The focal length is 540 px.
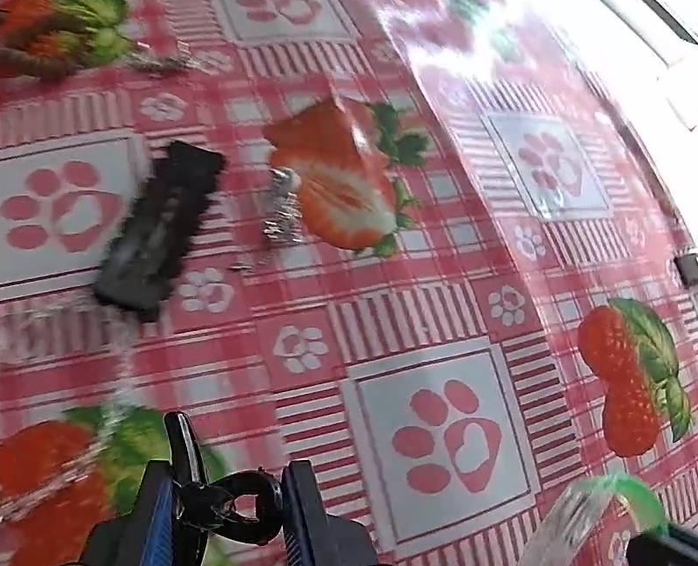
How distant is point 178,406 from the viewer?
17.2 cm

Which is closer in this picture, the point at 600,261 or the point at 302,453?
the point at 302,453

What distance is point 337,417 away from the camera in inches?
7.41

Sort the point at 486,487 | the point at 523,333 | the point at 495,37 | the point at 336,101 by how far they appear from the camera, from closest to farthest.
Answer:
the point at 486,487
the point at 523,333
the point at 336,101
the point at 495,37

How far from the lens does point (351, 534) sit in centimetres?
8.6

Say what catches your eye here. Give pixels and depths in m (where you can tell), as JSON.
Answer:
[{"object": "strawberry tablecloth", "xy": [443, 300], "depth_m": 0.224}, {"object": "small black clip", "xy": [225, 506], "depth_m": 0.107}, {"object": "bangle", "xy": [586, 517]}, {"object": "silver chain", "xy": [42, 431]}, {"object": "black hair comb", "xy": [157, 232], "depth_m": 0.189}]

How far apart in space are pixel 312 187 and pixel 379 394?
3.60 inches

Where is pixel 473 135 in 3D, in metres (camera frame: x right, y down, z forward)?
(0.069, -0.079, 0.276)

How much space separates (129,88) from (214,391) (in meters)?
0.148

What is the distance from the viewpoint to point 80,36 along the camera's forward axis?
0.214 meters

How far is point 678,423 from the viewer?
24.8 centimetres

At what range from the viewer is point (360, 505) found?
0.584ft

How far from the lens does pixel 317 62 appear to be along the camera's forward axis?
10.35 inches

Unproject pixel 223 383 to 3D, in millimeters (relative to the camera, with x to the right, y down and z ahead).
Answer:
(-43, 35, 180)

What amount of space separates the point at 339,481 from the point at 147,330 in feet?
0.285

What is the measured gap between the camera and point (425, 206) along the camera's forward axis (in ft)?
0.796

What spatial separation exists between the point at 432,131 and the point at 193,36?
13.1cm

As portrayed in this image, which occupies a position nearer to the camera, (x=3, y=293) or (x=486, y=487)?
(x=3, y=293)
